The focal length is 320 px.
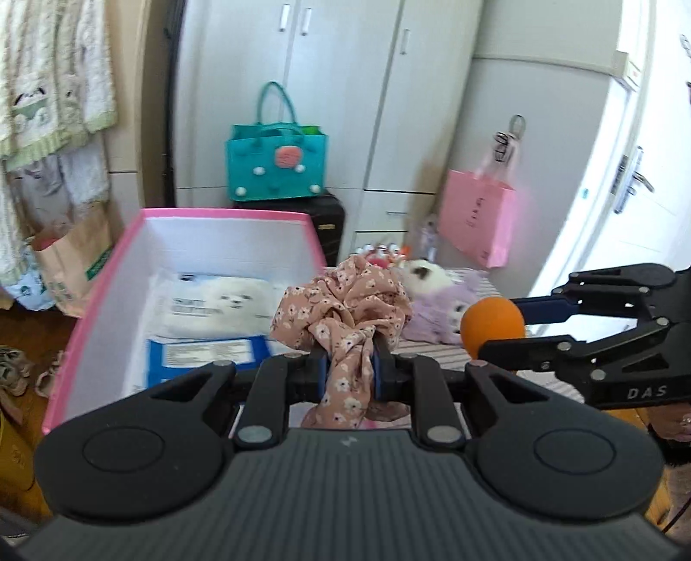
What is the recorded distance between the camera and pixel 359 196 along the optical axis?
49.04 inches

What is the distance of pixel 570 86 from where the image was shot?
64.9cm

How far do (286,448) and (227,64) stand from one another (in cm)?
106.2

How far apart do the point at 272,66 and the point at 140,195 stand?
0.678 meters

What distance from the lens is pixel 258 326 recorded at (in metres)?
0.337

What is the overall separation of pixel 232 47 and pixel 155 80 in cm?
39.0

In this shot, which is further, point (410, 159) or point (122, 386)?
point (410, 159)

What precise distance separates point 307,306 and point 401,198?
3.998 feet

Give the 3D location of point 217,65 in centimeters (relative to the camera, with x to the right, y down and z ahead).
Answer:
(-40.1, -62.1, 79.5)

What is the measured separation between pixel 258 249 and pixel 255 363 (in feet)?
0.487

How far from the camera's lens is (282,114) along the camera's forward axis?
0.964 m

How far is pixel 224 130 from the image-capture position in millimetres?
928

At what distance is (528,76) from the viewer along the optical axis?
804 millimetres

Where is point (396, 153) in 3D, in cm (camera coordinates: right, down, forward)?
(18.5, -43.5, 118.3)

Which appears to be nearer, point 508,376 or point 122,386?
point 508,376

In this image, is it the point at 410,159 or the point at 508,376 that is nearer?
the point at 508,376

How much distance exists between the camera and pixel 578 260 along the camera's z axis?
813 millimetres

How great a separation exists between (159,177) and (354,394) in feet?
4.389

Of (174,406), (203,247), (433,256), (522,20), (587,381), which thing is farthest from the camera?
(433,256)

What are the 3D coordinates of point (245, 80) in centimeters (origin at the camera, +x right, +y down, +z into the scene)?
(-32.1, -58.5, 85.4)

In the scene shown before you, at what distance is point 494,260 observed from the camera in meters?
0.951

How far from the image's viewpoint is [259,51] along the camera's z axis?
0.814m

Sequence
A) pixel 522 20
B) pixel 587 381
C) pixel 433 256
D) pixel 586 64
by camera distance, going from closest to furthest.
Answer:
pixel 587 381 → pixel 586 64 → pixel 522 20 → pixel 433 256
